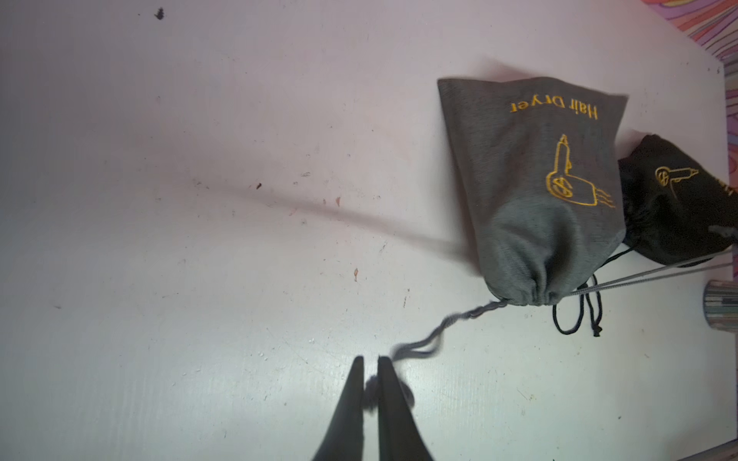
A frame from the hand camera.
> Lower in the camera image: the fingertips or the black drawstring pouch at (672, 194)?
the fingertips
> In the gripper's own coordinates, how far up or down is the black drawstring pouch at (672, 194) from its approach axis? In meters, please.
down 0.024 m
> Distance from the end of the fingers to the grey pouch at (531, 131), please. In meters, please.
0.258 m
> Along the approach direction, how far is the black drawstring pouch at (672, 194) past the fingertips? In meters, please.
0.241 m
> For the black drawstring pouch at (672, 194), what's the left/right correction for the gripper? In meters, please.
right 0.378 m
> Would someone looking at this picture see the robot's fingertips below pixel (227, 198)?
yes
